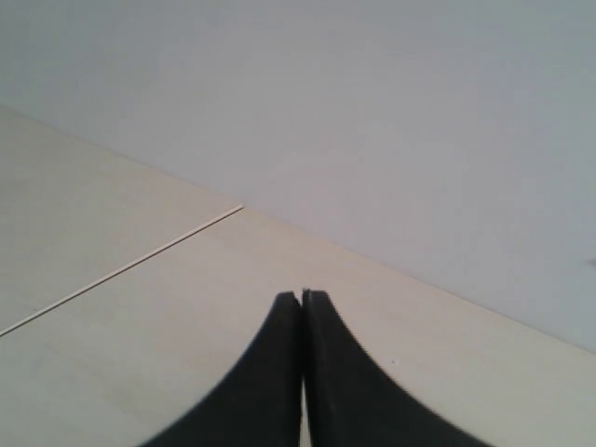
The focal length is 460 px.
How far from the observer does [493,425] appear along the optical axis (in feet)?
1.472

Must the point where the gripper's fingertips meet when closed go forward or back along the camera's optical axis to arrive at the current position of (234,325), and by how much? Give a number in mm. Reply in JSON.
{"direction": "forward", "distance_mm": 374}

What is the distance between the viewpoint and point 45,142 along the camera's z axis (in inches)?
33.56

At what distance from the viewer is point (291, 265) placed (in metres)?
0.647

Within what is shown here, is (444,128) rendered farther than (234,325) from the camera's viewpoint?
Yes

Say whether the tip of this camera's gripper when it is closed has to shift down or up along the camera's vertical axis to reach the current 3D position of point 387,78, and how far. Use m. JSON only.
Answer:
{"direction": "up", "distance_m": 0.194}

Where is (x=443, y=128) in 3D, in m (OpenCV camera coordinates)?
(0.191, -0.096, 0.597)

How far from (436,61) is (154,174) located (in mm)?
524

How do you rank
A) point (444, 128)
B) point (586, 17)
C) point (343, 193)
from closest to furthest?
point (586, 17) < point (444, 128) < point (343, 193)

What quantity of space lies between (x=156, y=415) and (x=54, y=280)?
0.690 feet

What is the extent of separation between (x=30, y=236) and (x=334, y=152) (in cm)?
40.9

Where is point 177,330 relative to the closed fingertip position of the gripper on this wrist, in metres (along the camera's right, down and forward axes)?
(-0.122, 0.097, 0.346)

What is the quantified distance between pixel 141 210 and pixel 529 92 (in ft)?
1.795

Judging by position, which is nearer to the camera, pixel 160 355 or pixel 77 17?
pixel 160 355

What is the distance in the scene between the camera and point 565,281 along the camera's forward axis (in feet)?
1.999

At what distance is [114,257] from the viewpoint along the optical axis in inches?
21.95

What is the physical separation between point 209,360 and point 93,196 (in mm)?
382

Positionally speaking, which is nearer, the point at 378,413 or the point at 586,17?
the point at 378,413

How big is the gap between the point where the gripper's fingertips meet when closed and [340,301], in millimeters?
482

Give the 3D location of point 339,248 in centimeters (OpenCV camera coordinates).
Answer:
(7.0, 7.3, 74.0)

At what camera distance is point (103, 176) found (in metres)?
0.777

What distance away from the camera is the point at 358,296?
2.013 ft

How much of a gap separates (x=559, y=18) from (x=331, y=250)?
1.386 ft

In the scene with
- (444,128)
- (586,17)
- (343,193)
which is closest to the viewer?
(586,17)

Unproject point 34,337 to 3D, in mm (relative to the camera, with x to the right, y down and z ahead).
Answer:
(-233, 120, 413)

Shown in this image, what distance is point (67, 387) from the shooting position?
1.221 ft

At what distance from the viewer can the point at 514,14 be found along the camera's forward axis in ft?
1.694
